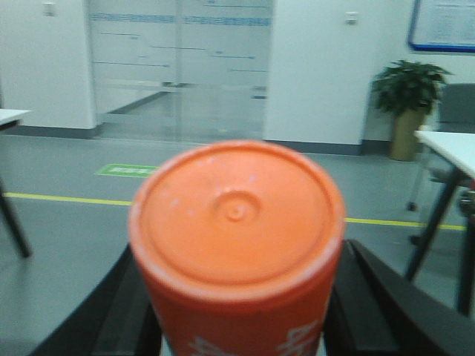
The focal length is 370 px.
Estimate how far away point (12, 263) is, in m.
1.755
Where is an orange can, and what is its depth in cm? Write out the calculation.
Location: (236, 224)
Endpoints: (131, 248), (340, 248)
Apparent size = 340 - 131 = 209 px
Actual size ≈ 4.3 cm
Depth = focal length · actual size / apparent size = 370 · 4.3 / 209 = 7.6 cm
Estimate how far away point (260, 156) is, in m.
0.089
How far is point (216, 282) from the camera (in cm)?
7.0
